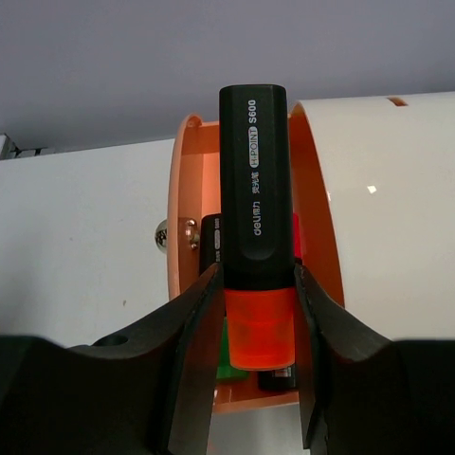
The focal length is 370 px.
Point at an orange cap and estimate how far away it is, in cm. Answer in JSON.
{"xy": [260, 315], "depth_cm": 13.1}
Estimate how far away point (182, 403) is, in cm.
6.9
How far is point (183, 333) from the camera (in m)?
0.08
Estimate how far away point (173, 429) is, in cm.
6.9
